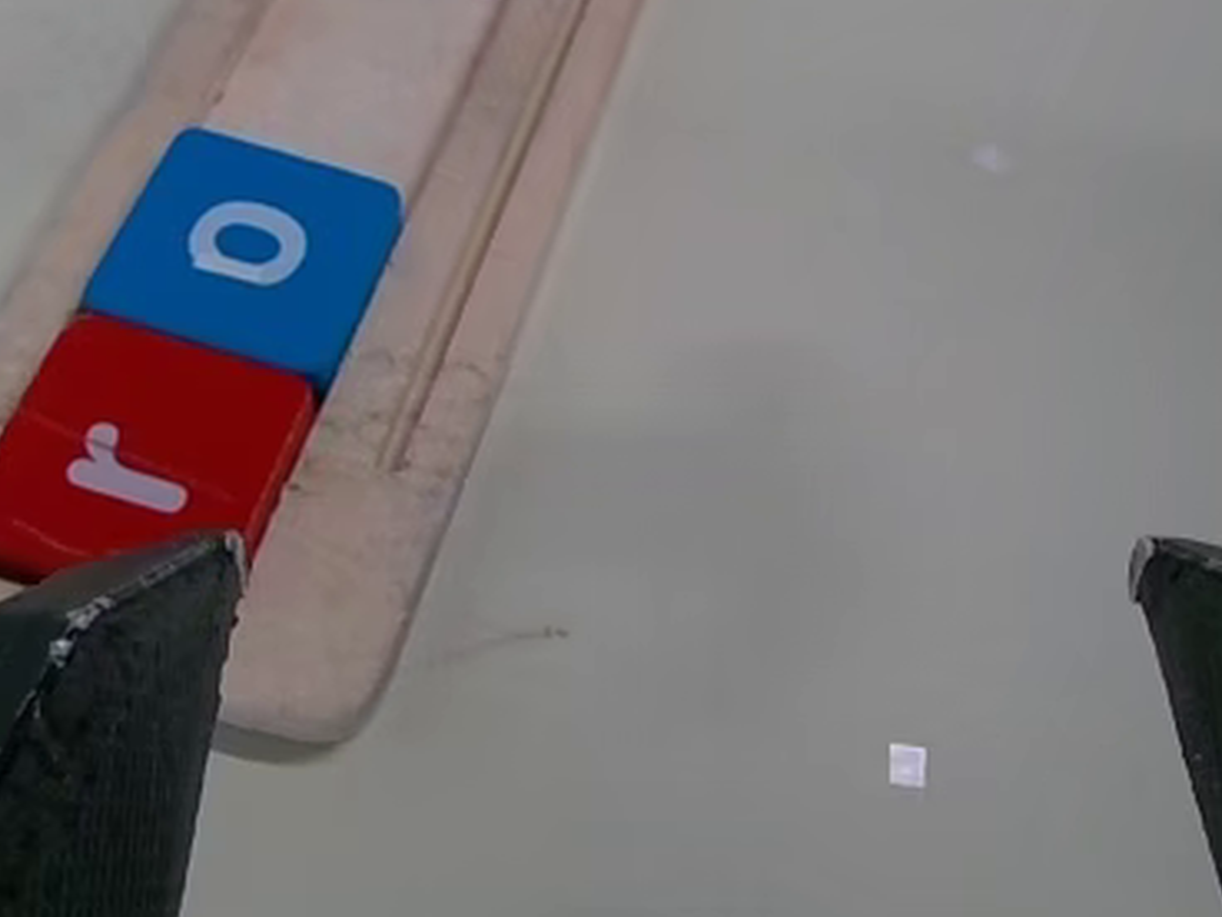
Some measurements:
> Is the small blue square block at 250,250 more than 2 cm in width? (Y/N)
Y.
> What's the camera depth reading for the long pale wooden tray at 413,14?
Depth: 19.0 cm.
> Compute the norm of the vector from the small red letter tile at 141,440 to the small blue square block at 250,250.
About 2.9 cm apart.
